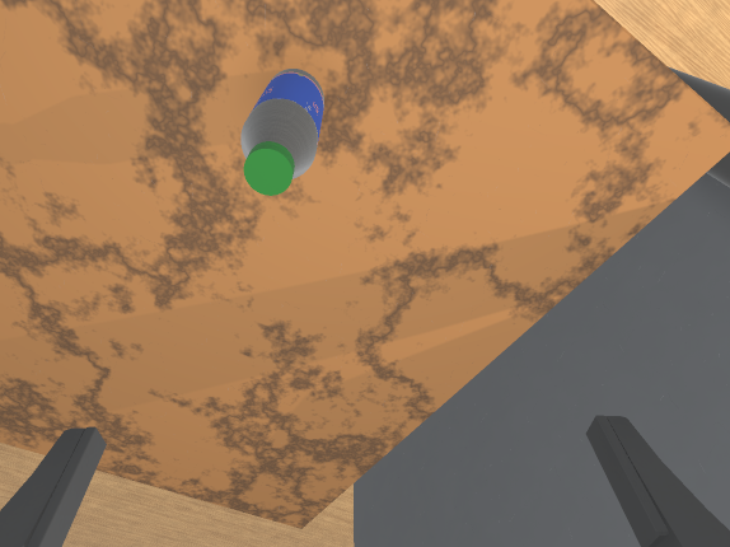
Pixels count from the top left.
left/right distance from the fingertips to the bottle located at [282, 131]
Answer in a sentence. Answer: The arm's lateral step to align the jaws with the bottle located at [282, 131] is 3.7 cm to the left.
left/right distance from the fingertips to the point at [585, 74]
Answer in a sentence. Answer: The arm's lateral step to align the jaws with the point at [585, 74] is 21.5 cm to the right.
left/right distance from the fingertips to the point at [571, 62]
Answer in a sentence. Answer: The arm's lateral step to align the jaws with the point at [571, 62] is 20.1 cm to the right.
left/right distance from the fingertips to the point at [425, 97]
Answer in a sentence. Answer: The arm's lateral step to align the jaws with the point at [425, 97] is 7.8 cm to the right.
What is the projected distance from the fingertips to the bottle located at [282, 131] along the approach direction? Answer in a sentence. Answer: The forward offset of the bottle located at [282, 131] from the gripper's fingertips along the gripper's pointing direction is 23.4 cm.
how far do the fingers have to go forward to get to the point at [425, 97]
Answer in a sentence. Answer: Depth-wise, along the approach, the point at [425, 97] lies in front of the fingers by 37.0 cm.
How far ahead of the fingertips is the point at [585, 74], measured along the gripper's pointing direction? Answer in a sentence. Answer: The point at [585, 74] lies ahead of the gripper tips, along the gripper axis, by 36.7 cm.
